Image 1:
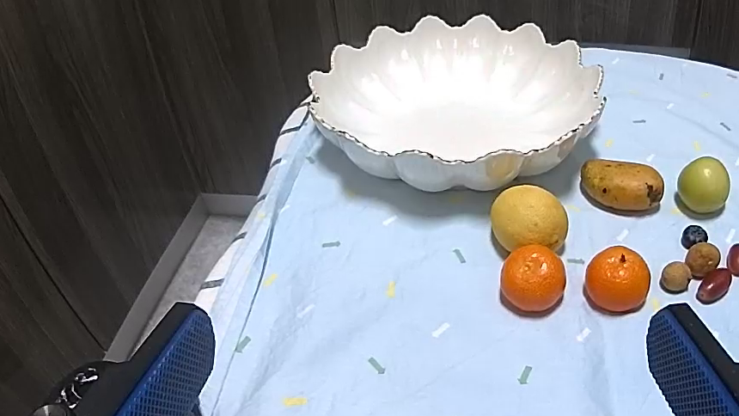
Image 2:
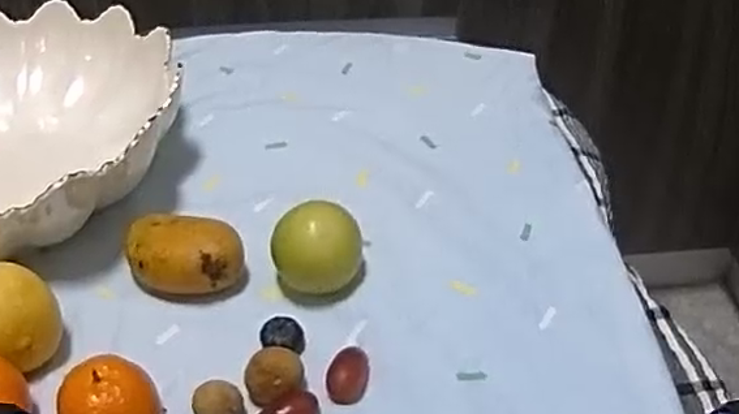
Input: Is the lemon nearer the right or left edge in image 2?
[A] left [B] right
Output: [A]
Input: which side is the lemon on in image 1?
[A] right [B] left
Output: [A]
